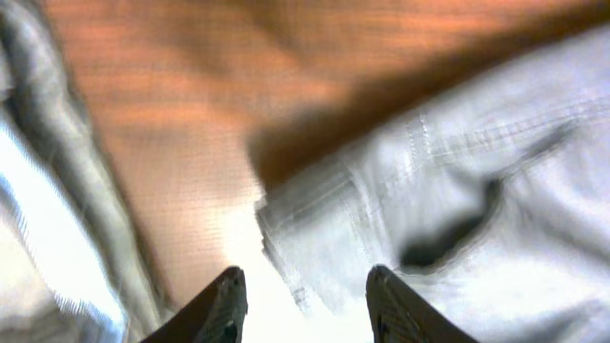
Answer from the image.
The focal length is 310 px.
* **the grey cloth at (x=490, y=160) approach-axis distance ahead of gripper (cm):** 11.0
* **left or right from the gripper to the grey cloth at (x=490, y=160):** right
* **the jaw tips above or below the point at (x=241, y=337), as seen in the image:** above
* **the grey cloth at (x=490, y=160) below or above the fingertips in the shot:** above
